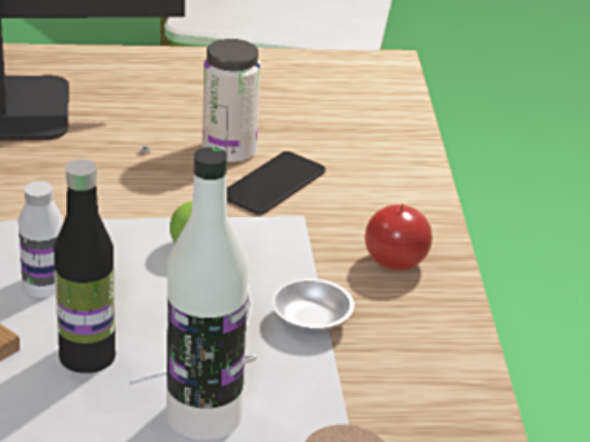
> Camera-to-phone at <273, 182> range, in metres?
1.79 m
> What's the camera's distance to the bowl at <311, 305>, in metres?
1.59 m
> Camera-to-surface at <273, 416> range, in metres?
1.43 m
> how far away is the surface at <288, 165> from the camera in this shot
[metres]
1.83 m
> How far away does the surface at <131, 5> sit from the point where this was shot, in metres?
1.86 m
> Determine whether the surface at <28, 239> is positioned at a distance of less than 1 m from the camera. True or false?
false
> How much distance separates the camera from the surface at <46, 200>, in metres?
1.52 m
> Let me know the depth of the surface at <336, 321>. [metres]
1.56 m
